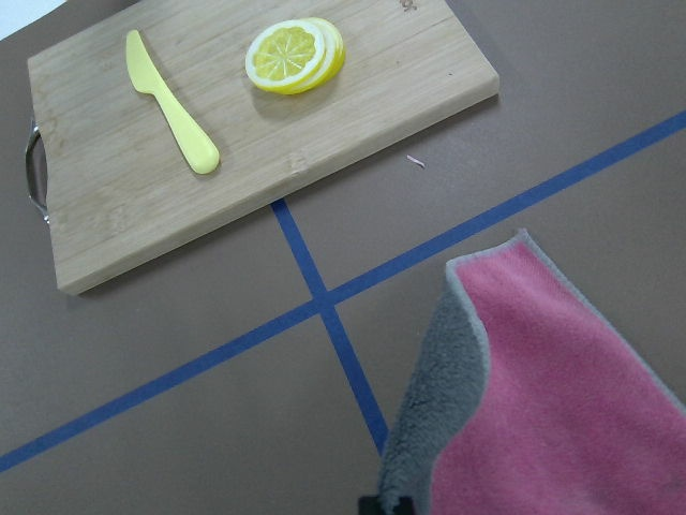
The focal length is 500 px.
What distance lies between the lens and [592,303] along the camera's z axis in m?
0.271

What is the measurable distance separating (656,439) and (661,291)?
0.258 feet

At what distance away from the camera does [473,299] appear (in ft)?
0.914

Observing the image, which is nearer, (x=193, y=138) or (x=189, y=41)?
(x=193, y=138)

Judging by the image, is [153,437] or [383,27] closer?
[153,437]

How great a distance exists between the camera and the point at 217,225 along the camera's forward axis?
34.0cm

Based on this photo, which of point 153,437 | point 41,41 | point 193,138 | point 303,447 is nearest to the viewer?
point 303,447

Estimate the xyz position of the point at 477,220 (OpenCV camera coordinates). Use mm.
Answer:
(82, -22, 304)

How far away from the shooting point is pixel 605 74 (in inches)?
12.60

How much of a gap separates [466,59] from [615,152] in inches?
4.40

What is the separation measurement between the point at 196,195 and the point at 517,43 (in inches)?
9.66

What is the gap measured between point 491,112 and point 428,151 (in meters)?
0.050

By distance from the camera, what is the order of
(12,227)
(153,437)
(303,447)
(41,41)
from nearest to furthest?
(303,447) < (153,437) < (12,227) < (41,41)

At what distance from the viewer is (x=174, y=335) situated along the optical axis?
0.322 meters

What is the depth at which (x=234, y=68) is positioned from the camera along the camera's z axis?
1.227 feet

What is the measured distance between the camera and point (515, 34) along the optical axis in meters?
0.347

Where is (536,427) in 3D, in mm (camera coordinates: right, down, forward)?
(95, 85, 245)

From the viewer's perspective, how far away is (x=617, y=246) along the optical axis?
279mm

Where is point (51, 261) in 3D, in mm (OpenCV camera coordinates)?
(-217, 4, 368)

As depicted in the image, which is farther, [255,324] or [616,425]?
[255,324]

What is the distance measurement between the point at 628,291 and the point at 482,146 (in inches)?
4.83

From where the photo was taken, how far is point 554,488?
23.4cm

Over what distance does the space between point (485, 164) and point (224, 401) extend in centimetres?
21.9
